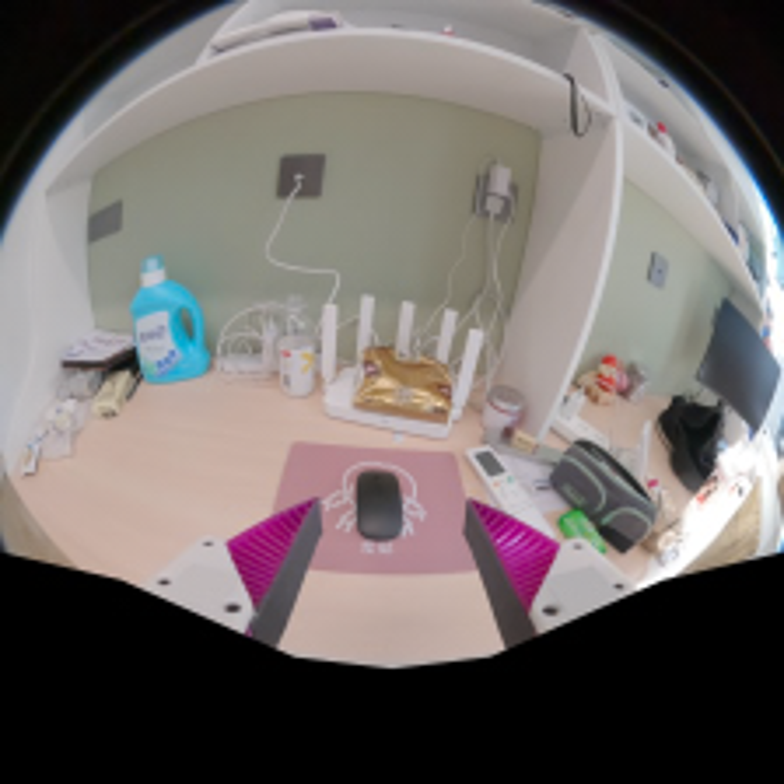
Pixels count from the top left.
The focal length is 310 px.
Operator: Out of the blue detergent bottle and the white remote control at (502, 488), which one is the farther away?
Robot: the blue detergent bottle
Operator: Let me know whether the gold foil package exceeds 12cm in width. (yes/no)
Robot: no
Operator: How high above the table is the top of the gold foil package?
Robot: 11.9cm
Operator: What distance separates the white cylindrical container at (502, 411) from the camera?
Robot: 50.9cm
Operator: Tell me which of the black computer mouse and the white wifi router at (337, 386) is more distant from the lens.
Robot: the white wifi router
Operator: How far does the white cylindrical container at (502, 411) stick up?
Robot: 7.1cm
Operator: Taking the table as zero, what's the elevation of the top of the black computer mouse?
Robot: 3.4cm
